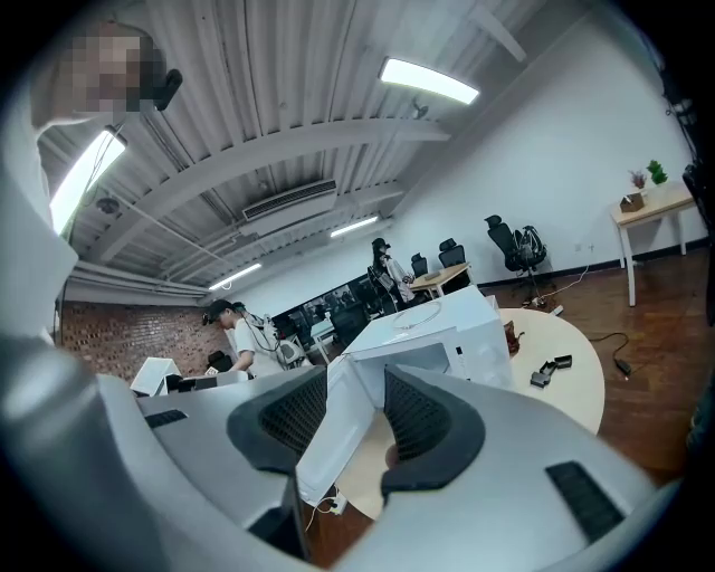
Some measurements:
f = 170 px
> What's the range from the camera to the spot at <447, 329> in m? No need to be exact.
0.4 m
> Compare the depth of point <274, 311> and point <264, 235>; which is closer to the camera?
point <264, 235>
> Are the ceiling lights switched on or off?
The ceiling lights are switched on.
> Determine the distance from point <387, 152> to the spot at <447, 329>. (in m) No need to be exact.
3.2 m
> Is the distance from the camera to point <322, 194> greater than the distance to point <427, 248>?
no
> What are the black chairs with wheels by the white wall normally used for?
They are normally used for sitting at a desk or table.
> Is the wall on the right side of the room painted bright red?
No, it is white.
